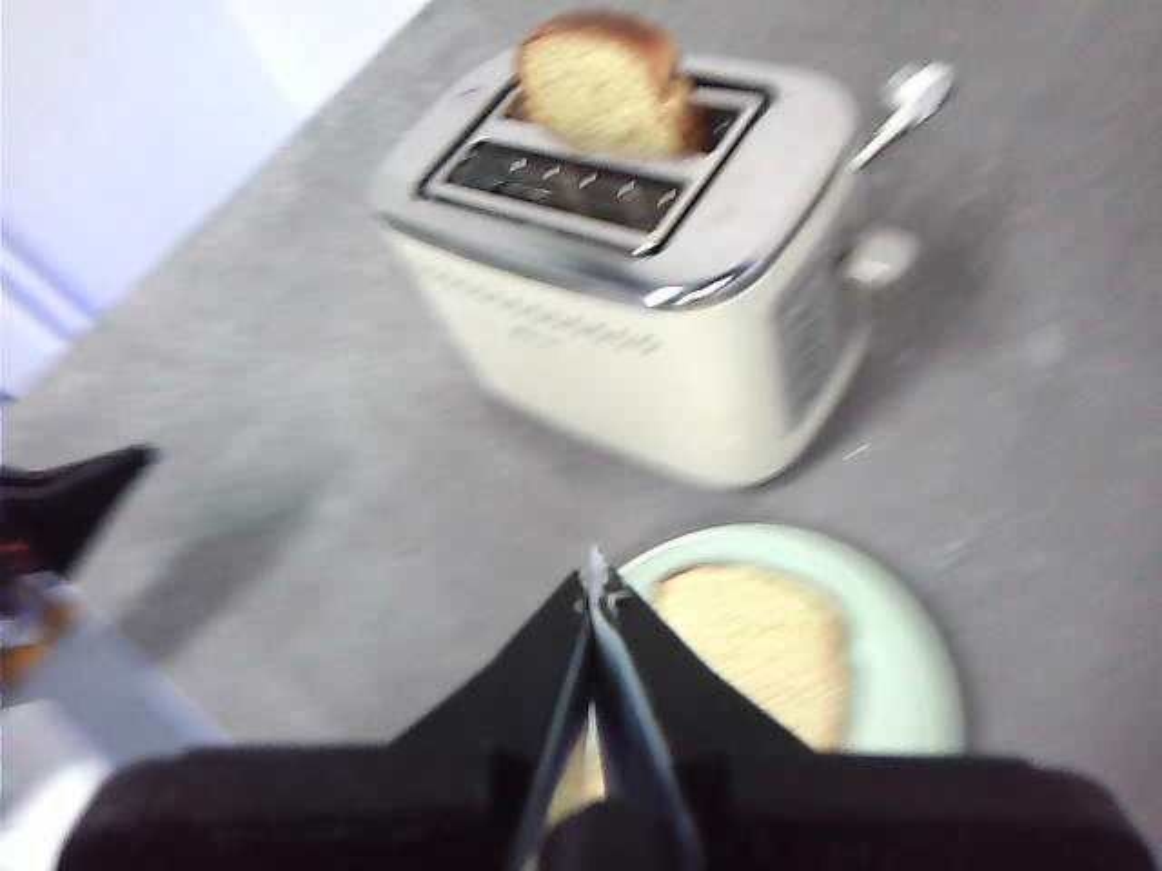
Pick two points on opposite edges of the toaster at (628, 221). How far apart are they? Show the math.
Real size ≈ 29.0 cm
Endpoints: (421, 119), (865, 338)
Apparent size = √((865 − 421)² + (338 − 119)²) = 495 px
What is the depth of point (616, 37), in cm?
39.7
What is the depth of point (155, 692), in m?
0.54
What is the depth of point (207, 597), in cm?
57.3
